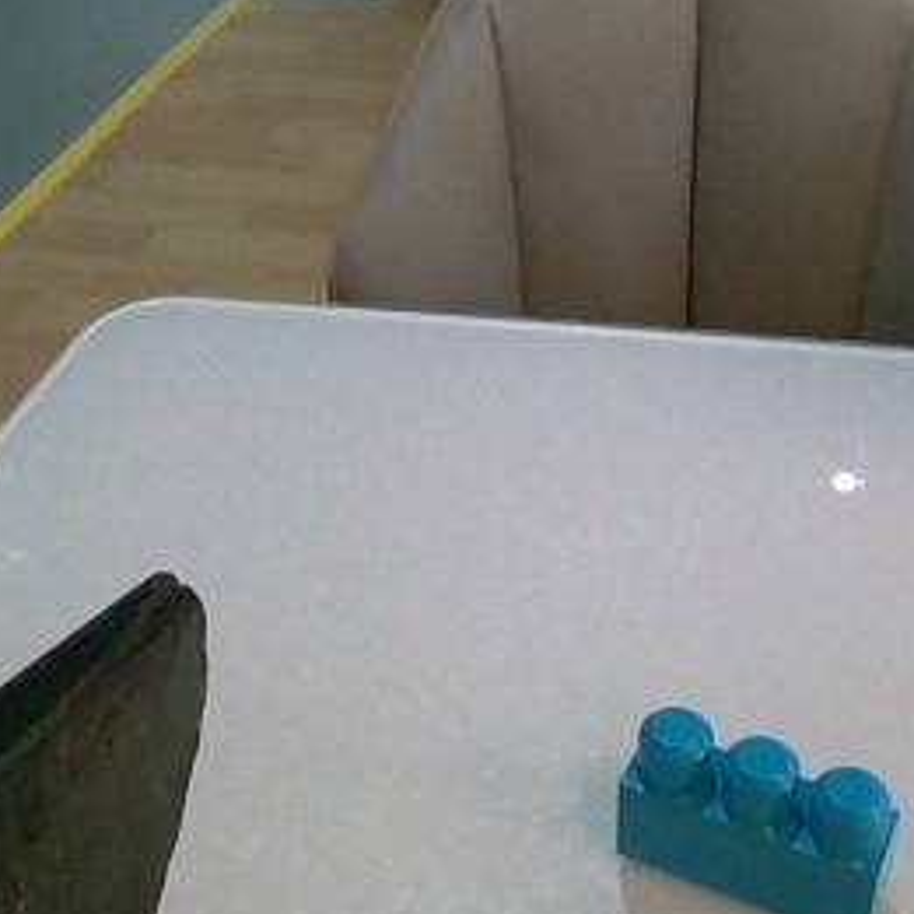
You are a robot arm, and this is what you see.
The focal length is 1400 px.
### Can u tell how long the block @ column 726, row 821 is
Give it in centimeters. A rough figure will do. Number only.
9

